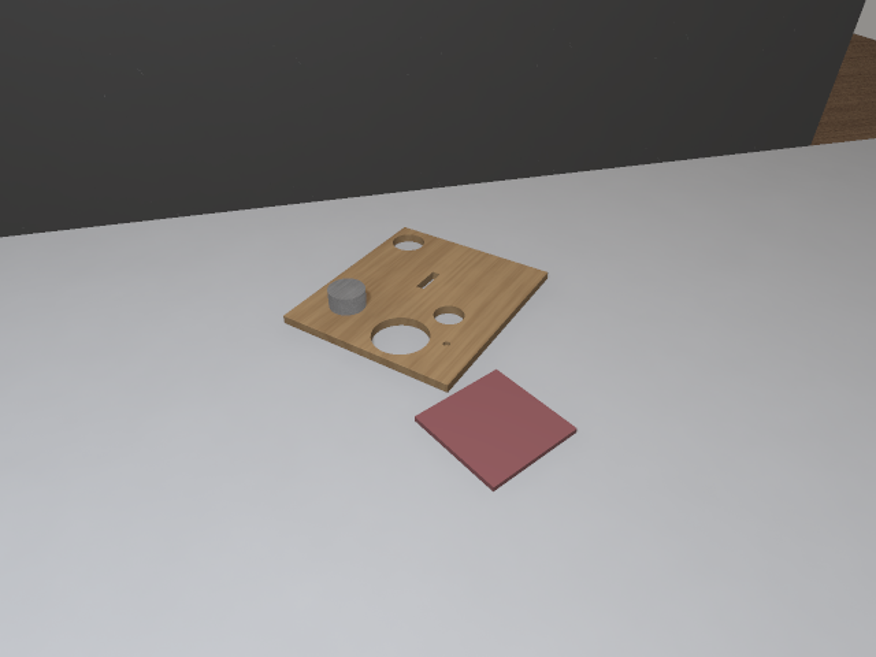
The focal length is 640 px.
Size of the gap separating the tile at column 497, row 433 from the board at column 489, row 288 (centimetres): 0.7 centimeters
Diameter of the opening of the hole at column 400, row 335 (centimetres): 5.1 centimeters
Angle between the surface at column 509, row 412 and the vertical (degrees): 90°
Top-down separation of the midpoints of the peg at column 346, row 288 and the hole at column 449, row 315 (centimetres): 9.3 centimeters
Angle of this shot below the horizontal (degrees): 38°
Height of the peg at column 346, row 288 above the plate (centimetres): 1.7 centimeters
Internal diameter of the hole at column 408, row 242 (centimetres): 3.3 centimeters
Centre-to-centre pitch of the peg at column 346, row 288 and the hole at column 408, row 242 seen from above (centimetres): 12.4 centimeters
